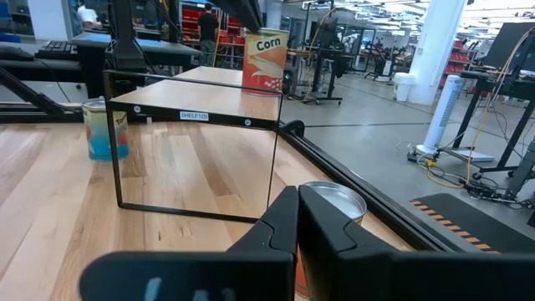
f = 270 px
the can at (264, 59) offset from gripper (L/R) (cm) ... left by 2.0
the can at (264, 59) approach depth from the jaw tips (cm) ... 34.2
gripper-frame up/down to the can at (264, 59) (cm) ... up by 4.2
